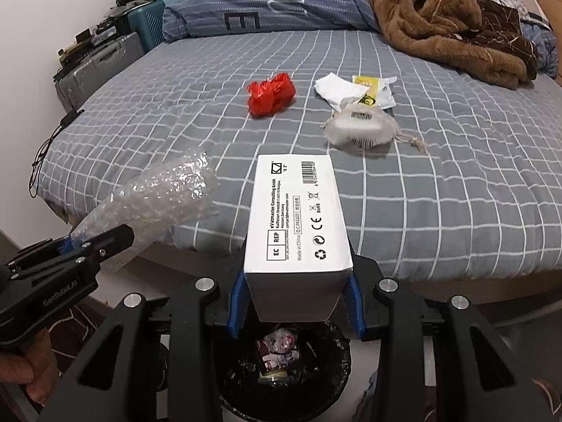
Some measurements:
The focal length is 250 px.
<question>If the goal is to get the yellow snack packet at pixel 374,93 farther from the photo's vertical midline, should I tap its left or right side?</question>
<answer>left</answer>
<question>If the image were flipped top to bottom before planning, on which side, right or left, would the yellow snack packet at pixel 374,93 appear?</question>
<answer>right</answer>
